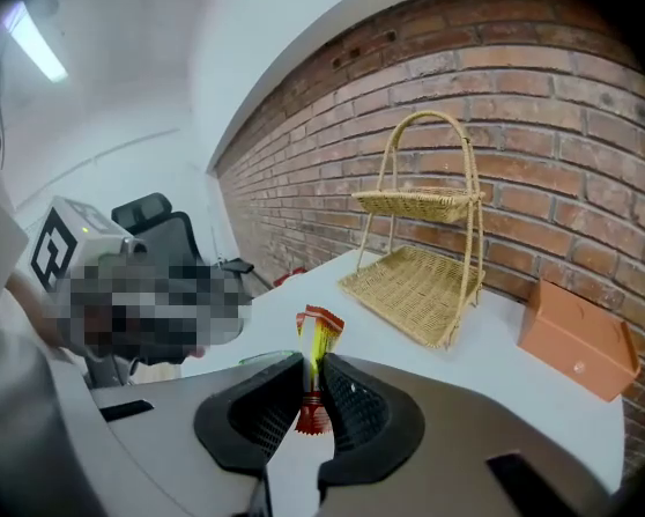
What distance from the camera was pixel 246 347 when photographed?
0.938 ft

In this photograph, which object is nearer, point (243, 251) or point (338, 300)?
point (338, 300)

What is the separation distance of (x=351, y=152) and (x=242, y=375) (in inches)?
23.60

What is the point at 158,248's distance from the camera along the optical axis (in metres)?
0.770

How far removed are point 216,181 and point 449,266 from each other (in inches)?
109.81

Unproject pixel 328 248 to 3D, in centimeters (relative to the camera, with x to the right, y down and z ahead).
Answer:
(2.9, -4.6, 77.0)

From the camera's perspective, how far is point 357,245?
2.076ft

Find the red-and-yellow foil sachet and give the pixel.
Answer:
(318, 327)

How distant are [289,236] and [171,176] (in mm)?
2221

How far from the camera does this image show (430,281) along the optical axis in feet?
1.190

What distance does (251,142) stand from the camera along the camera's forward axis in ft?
3.218

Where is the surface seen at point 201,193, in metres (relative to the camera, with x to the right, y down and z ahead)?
(-1.686, -0.939, 2.089)

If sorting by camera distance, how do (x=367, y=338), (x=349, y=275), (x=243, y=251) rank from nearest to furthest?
1. (x=367, y=338)
2. (x=349, y=275)
3. (x=243, y=251)

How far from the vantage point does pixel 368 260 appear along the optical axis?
1.784 ft

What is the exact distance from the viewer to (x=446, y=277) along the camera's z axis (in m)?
0.360

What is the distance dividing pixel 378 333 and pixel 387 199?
0.222 m

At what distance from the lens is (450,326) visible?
0.209 meters

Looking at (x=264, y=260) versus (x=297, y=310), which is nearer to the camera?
(x=297, y=310)
